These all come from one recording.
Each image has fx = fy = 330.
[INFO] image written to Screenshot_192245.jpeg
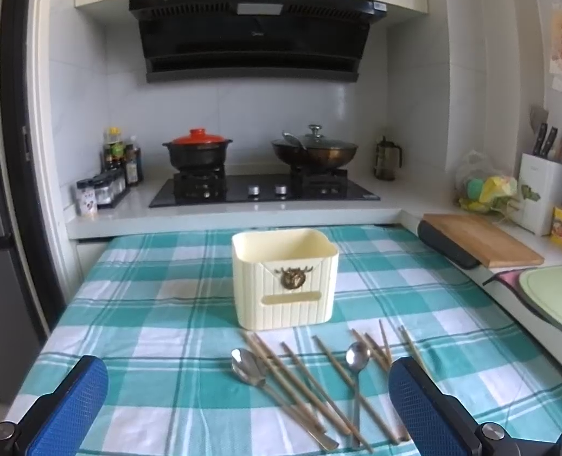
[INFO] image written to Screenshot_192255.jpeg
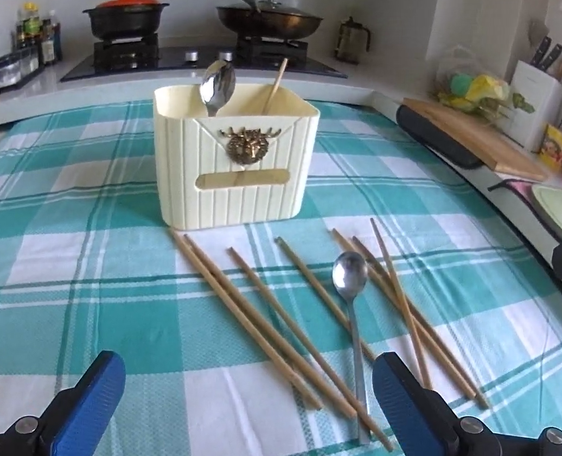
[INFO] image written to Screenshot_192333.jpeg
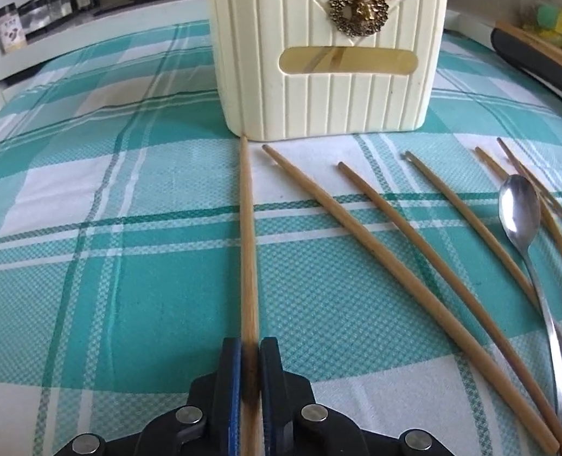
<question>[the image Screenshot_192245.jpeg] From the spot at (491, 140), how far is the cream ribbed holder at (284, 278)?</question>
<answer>~104.0 cm</answer>
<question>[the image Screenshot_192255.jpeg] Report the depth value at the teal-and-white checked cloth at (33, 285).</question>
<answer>~24.9 cm</answer>
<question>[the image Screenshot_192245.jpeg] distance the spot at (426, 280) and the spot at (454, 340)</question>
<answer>~21.6 cm</answer>
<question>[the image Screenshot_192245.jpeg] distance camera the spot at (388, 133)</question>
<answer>~149.4 cm</answer>
